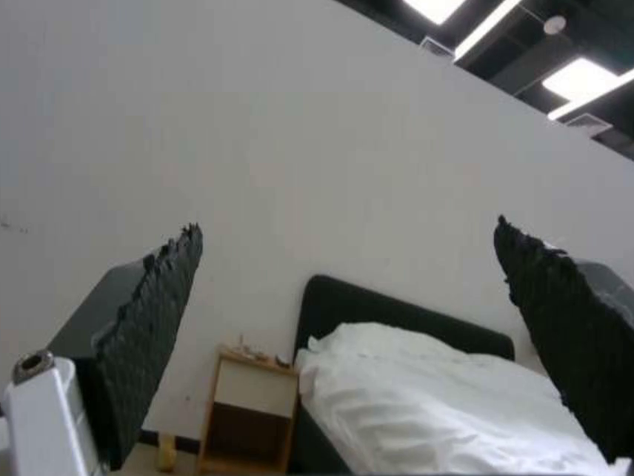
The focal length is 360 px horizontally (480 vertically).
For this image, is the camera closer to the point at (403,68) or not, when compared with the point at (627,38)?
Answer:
yes
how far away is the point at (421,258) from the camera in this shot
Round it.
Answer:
7ft
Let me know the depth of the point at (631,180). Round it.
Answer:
9ft
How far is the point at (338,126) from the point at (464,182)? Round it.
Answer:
3ft
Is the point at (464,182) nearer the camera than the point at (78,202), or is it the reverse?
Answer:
the point at (78,202)
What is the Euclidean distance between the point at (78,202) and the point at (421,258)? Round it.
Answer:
6ft
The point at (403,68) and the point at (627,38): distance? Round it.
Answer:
13ft
